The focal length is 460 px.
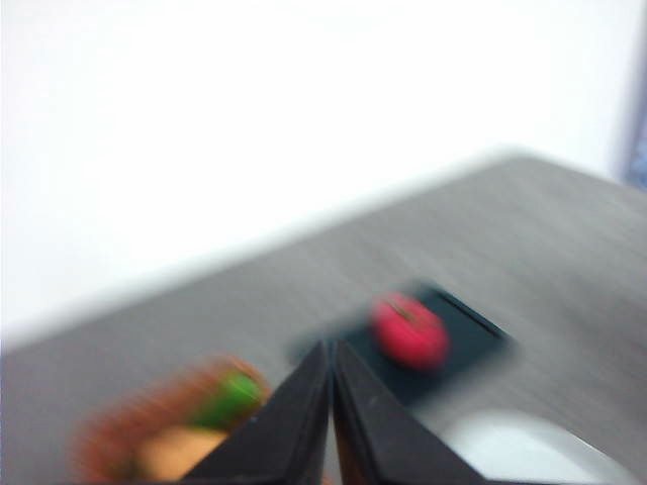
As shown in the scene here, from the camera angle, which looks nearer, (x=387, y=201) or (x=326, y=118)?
(x=326, y=118)

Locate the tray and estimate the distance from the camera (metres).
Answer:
[467,345], 0.634 metres

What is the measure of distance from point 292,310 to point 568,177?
0.76 metres

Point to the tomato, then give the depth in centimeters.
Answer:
(411, 329), 58.5 centimeters

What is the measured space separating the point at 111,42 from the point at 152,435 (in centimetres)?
50.1

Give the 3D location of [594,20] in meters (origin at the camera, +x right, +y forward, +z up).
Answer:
(0.667, 1.163, 0.563)

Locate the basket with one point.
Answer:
(163,435)

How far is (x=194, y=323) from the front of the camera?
0.70 metres

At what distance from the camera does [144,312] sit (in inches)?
28.50

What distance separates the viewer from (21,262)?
0.66 meters

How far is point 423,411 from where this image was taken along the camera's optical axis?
0.54 metres

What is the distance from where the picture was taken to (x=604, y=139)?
140.2 cm

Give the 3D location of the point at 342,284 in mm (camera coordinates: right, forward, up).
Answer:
(19, 766, -69)

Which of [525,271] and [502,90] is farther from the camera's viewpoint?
[502,90]

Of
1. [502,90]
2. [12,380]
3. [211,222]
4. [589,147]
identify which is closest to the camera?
[12,380]

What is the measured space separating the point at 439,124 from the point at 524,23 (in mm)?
296

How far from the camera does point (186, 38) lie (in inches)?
26.27

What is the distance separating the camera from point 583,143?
1.35 metres

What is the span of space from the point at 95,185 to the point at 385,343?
47.4 cm

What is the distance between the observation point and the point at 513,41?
103.1cm
